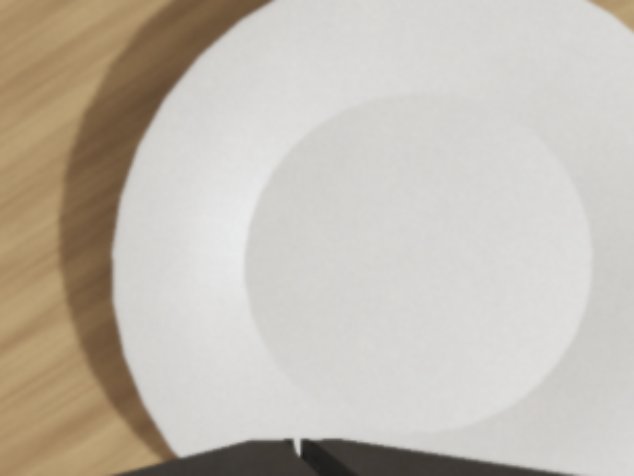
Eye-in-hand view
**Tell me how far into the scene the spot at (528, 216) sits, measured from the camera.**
Approx. 46.0 cm.

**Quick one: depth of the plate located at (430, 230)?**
Approx. 45.9 cm.

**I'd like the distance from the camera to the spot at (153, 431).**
Approx. 47.1 cm.

